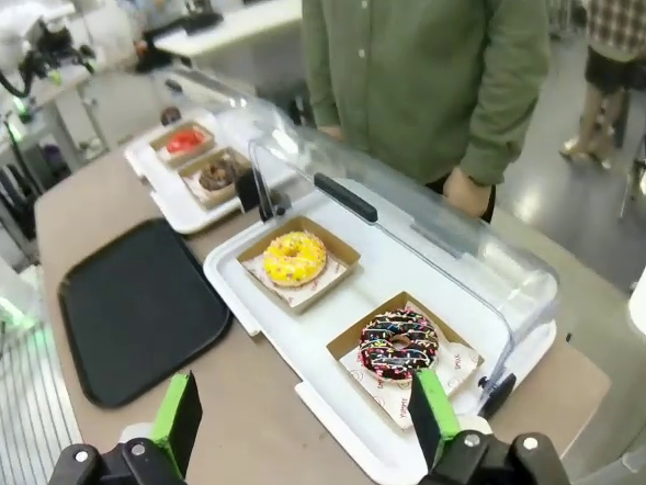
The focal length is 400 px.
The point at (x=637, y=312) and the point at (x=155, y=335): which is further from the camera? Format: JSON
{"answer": "point at (x=155, y=335)"}

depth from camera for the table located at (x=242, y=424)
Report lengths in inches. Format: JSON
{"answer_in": 18.7}

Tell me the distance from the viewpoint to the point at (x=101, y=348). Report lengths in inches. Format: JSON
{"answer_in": 24.2}

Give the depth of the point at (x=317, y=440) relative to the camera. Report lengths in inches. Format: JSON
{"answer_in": 16.9}

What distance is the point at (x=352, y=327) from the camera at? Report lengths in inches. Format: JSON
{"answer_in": 19.6}

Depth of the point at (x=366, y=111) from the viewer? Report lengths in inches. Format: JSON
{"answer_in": 25.2}

